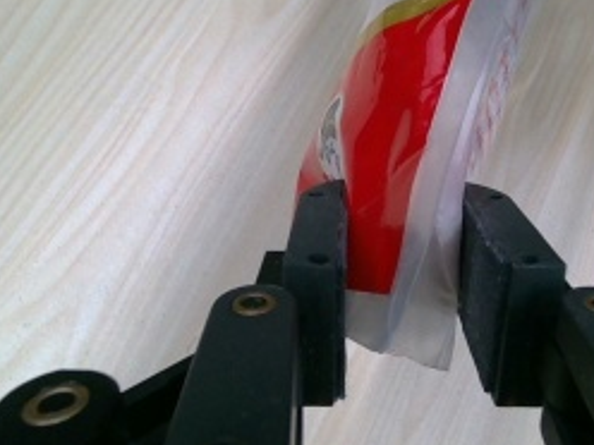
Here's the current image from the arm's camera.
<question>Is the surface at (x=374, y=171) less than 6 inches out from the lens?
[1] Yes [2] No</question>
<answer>1</answer>
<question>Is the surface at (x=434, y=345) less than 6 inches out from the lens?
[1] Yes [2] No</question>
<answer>1</answer>
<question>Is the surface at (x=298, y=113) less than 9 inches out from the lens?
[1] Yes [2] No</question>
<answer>2</answer>
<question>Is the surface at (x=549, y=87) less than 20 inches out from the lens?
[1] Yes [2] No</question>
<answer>1</answer>
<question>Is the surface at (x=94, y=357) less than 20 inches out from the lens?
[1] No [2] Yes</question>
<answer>2</answer>
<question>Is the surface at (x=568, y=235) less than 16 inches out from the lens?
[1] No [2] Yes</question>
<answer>2</answer>
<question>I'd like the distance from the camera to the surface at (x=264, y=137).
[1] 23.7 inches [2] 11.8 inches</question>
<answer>2</answer>
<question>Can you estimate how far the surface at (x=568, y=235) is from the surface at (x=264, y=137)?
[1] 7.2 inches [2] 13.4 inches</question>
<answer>1</answer>
